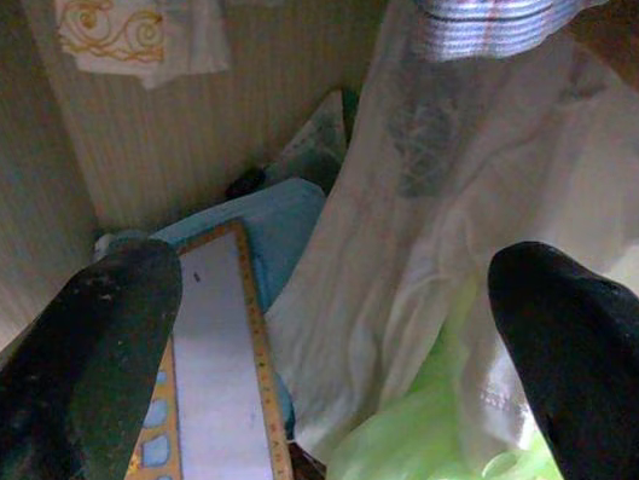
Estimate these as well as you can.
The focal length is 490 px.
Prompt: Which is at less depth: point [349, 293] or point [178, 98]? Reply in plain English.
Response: Weighing point [349, 293] against point [178, 98] for camera distance, the nearer is point [349, 293].

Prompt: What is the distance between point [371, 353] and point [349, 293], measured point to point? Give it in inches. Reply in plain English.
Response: As the crow flies, point [371, 353] to point [349, 293] is 2.1 inches.

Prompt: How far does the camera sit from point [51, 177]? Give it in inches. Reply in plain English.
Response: The camera is separated from point [51, 177] by 18.9 inches.

